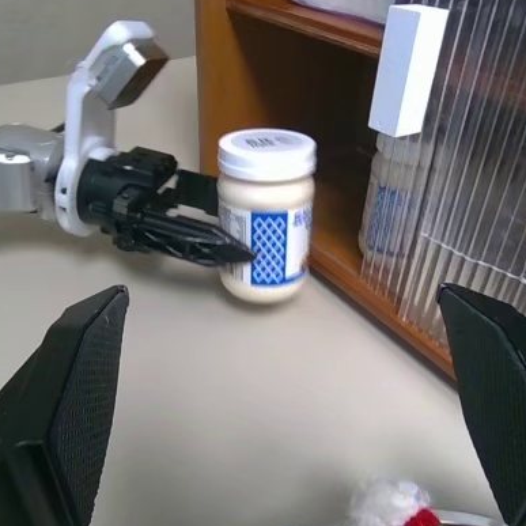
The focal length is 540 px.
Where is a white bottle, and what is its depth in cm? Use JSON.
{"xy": [267, 165], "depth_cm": 28.2}
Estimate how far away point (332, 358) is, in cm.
32.1
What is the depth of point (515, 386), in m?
0.08
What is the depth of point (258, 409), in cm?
28.8
